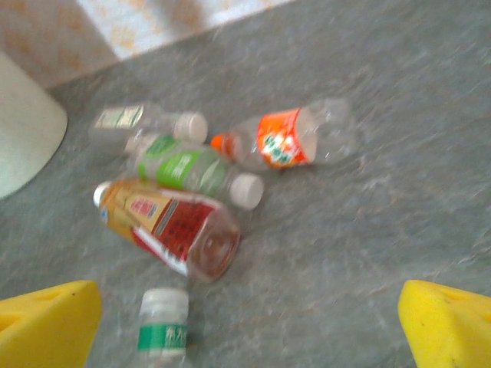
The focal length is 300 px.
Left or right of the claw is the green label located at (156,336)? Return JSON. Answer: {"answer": "left"}
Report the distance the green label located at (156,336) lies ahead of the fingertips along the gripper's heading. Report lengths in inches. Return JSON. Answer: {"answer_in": 3.5}
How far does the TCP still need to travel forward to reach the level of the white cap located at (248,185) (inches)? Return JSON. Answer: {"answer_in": 7.2}
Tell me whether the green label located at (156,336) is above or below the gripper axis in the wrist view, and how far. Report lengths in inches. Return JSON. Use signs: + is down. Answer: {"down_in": 5.5}
